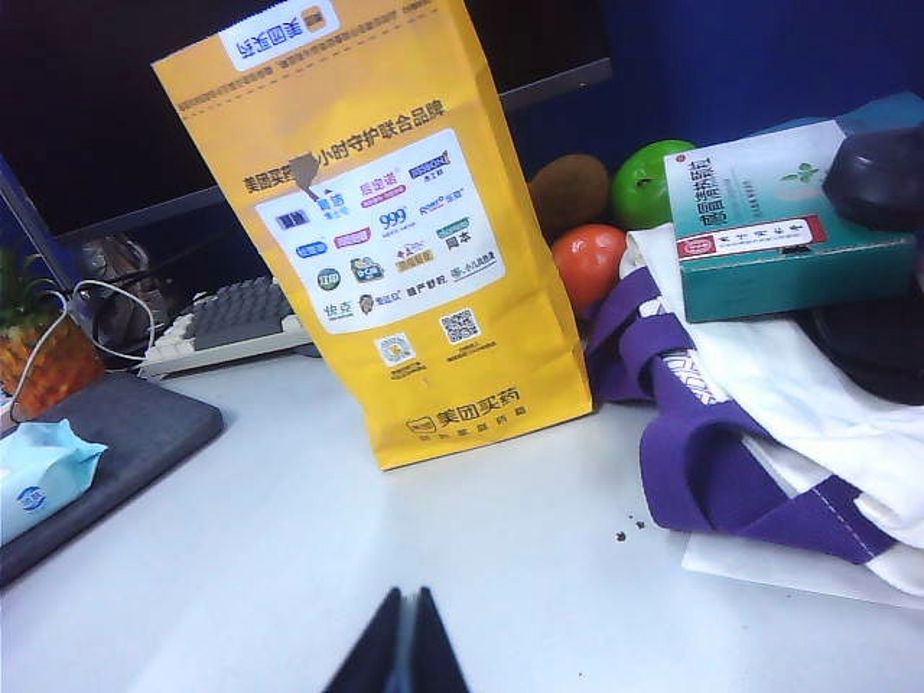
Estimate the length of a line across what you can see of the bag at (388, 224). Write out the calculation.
Physical span ≈ 15.1 cm
Edges: (272, 270), (521, 173)
Apparent span = √((521 − 272)² + (270 − 173)²) = 267 px
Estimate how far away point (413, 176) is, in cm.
33.9
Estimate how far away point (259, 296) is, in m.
0.75
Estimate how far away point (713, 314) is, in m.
0.35
